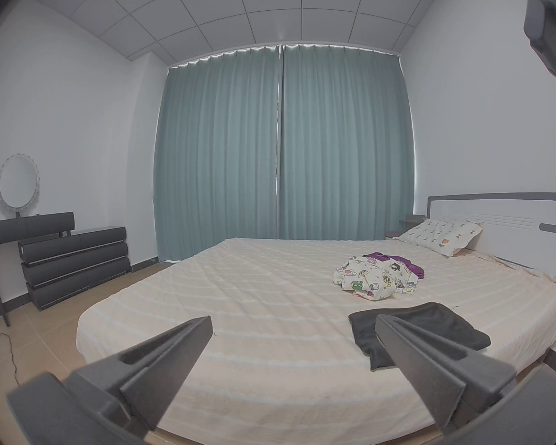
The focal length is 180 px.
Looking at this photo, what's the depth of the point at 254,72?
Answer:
approximately 6.2 ft
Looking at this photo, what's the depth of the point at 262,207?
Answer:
approximately 6.5 ft
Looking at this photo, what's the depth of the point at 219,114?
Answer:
approximately 6.5 ft
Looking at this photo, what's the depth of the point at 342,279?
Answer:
approximately 2.1 ft
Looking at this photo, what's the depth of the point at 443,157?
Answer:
approximately 4.0 ft
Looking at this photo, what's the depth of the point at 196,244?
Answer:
approximately 7.0 ft
